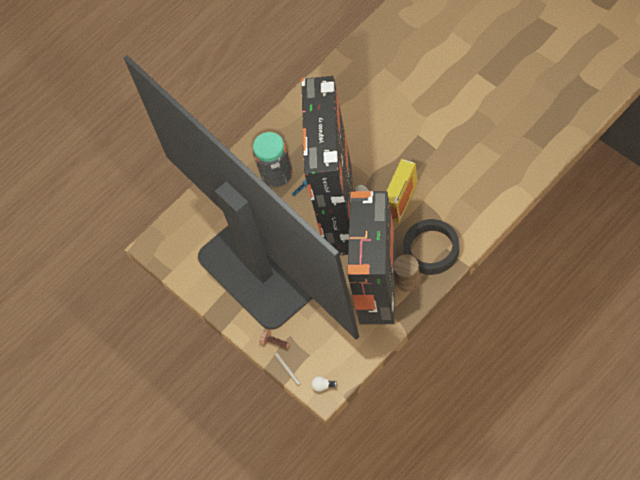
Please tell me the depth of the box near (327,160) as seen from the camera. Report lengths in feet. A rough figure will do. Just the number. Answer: 7
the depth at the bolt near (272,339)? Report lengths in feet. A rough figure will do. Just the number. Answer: 8
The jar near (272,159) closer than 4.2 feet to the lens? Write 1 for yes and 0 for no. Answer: 0
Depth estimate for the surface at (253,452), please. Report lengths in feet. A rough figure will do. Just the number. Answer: 10
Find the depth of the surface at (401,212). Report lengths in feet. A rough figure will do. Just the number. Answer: 8
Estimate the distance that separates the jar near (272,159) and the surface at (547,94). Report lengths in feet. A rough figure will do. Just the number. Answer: 2
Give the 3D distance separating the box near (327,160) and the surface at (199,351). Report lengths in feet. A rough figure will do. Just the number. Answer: 3
